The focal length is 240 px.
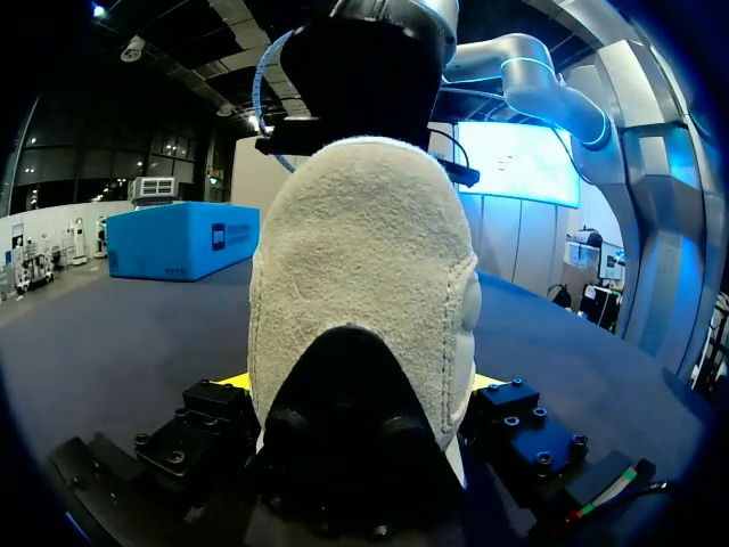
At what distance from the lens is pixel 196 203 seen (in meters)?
0.334

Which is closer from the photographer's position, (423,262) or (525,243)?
(423,262)

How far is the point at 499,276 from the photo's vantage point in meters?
2.201

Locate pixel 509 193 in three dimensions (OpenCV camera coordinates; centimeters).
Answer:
(114.5, -66.8, 153.7)

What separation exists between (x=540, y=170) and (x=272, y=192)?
8.307ft

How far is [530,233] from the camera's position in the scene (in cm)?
203.3

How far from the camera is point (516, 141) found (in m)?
1.394

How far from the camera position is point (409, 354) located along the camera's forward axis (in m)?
0.055

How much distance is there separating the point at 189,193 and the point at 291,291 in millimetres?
6630

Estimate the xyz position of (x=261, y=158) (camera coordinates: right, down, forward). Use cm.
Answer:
(-111.4, -132.3, 225.4)

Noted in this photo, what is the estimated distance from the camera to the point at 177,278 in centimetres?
34.3

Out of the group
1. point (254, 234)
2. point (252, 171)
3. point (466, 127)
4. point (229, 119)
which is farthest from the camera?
point (229, 119)

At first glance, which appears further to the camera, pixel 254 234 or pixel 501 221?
pixel 501 221

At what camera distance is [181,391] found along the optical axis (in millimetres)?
111

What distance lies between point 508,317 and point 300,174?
308mm

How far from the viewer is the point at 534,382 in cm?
13.7

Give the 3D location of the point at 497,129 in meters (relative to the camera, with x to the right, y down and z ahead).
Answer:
(1.097, -1.220, 1.457)

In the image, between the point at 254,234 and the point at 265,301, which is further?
the point at 254,234

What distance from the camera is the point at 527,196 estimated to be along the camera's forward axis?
145.5 cm

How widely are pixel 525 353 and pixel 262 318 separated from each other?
22.4 centimetres

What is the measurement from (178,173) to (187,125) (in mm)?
1312

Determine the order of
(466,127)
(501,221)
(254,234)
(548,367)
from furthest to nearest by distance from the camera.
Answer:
(501,221) > (466,127) > (254,234) > (548,367)

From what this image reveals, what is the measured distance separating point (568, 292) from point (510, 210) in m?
1.215
